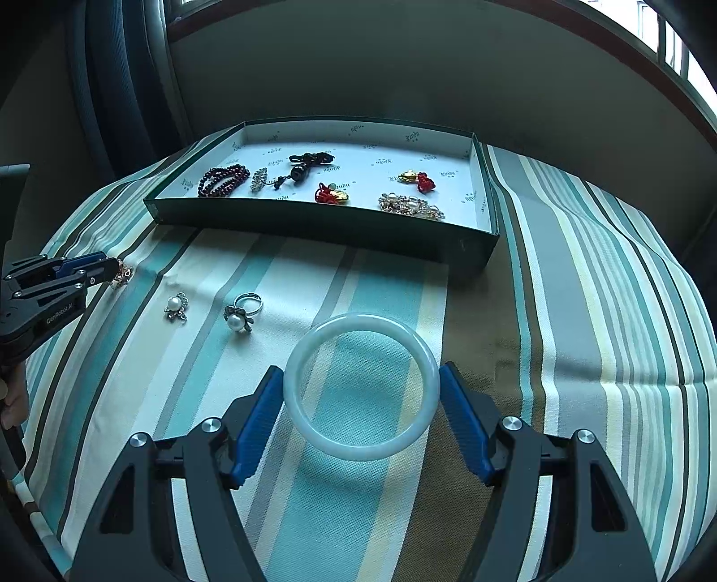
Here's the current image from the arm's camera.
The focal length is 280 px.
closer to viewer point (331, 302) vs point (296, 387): point (296, 387)
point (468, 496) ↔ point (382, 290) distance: 0.134m
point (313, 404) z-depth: 0.135m
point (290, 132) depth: 0.334m
